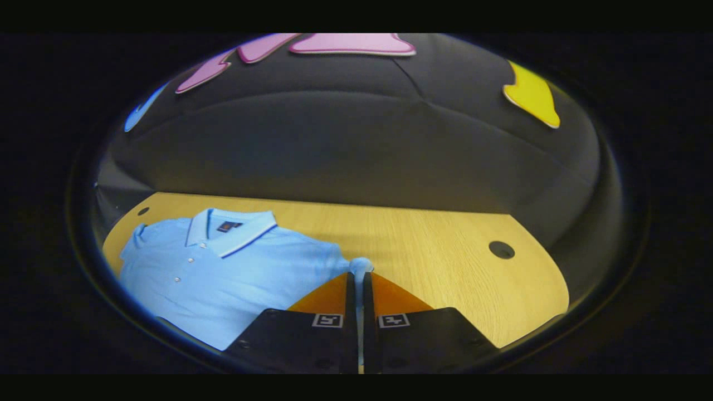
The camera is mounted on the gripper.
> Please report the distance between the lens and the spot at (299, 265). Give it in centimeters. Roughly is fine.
~18 centimeters.
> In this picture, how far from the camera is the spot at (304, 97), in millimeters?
~153 millimeters.
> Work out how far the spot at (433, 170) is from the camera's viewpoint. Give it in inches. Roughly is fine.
~10 inches.
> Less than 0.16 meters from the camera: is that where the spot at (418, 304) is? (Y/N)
Y.
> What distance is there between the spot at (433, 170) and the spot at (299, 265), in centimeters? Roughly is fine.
~25 centimeters.
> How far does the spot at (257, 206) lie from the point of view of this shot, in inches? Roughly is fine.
~11 inches.
